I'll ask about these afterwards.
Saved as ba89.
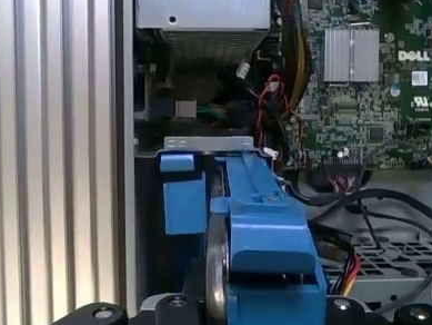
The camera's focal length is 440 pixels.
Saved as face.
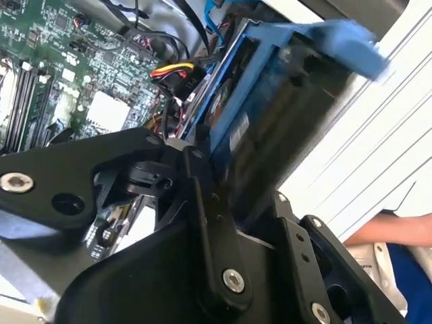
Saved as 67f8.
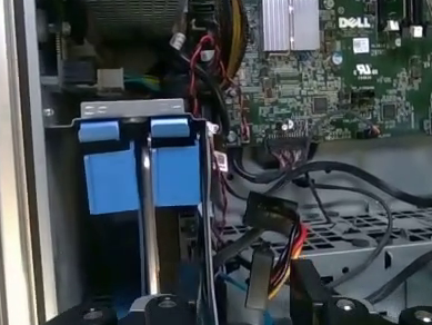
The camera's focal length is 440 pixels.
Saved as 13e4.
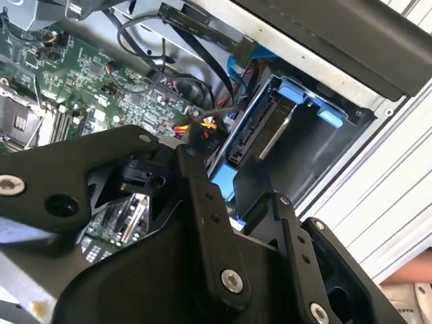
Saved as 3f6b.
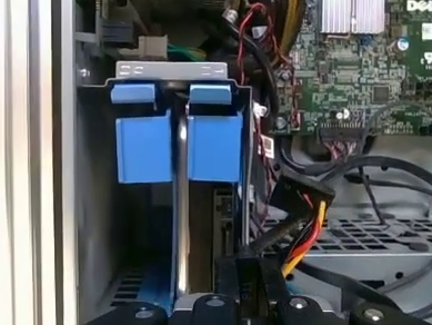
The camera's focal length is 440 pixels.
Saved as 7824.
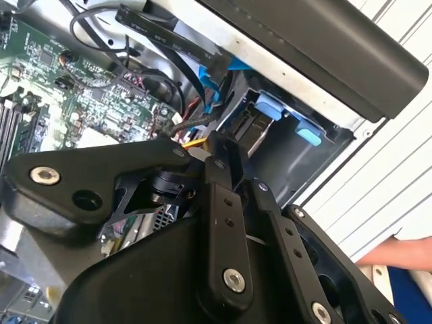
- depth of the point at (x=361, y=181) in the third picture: 36 centimetres
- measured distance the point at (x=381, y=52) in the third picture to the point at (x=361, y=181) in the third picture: 10 centimetres
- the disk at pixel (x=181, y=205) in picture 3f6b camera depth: 18 centimetres
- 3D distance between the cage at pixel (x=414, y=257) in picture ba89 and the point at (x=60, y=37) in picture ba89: 33 centimetres
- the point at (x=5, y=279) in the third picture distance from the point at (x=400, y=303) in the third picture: 29 centimetres
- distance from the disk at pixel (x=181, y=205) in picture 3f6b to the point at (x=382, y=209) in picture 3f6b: 20 centimetres
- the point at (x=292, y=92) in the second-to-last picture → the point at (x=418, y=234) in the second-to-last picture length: 12 centimetres
